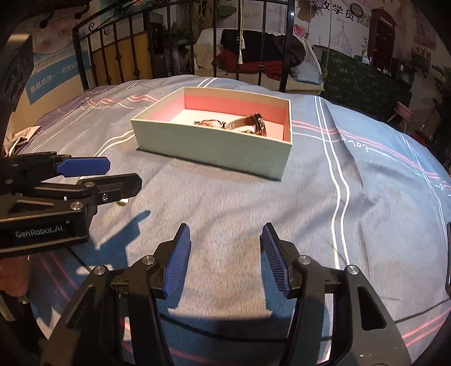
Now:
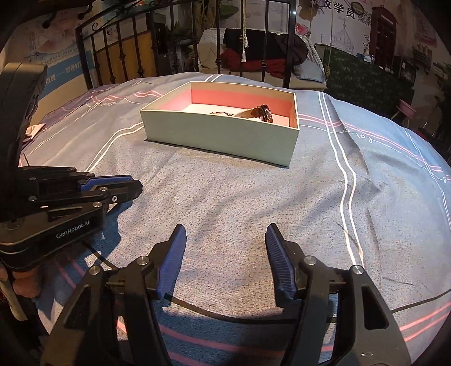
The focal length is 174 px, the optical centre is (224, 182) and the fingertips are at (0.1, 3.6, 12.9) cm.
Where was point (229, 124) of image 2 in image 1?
[220, 136]
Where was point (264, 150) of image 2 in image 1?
[256, 163]
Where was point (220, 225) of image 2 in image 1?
[208, 243]
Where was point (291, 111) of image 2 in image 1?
[286, 119]
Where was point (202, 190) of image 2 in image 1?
[191, 206]
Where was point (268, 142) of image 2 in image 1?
[260, 155]
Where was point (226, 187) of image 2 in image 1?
[215, 204]
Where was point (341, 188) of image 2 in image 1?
[333, 203]
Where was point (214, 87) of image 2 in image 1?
[208, 93]
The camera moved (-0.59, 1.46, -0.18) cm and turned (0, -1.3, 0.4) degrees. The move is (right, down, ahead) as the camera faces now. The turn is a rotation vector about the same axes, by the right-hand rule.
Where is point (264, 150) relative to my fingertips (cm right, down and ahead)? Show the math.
In image 1: (256, 163)
Lens distortion: small
With the camera's turn undone = (256, 163) rotated by (0, 1.3, -0.4) degrees = (260, 163)
Parallax in y = 163 - 150 = 13 px
Pixels from centre = 163 - 182 = -19 px
Depth = (focal length * move down - pixels from centre * move ahead) / parallax = (174 * 1.46 - (-19) * (-0.18)) / 13 = (254.04 - 3.42) / 13 = 250.62 / 13 = 19.3 cm
Right of the camera ~ 4.5 cm
Down from the camera ~ -3.7 cm
Offset = (right, down, depth) - fingertips = (4.5, -3.7, 19.3) - (0.1, 3.6, 12.9) = (4.4, -7.3, 6.4) cm
Between the fingers? no
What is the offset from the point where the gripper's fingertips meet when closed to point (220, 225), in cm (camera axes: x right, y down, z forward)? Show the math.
In image 1: (208, 243)
Lens distortion: too large to triangulate
Estimated depth ~ 13.2 cm
Right of the camera = (x - centre x) * depth / focal length = (220 - 224) * 13.2 / 174 = -0.3 cm
Down from the camera = (y - centre y) * depth / focal length = (225 - 182) * 13.2 / 174 = 3.3 cm
Offset = (right, down, depth) - fingertips = (-0.3, 3.3, 13.2) - (0.1, 3.6, 12.9) = (-0.4, -0.3, 0.3) cm
Between the fingers? yes
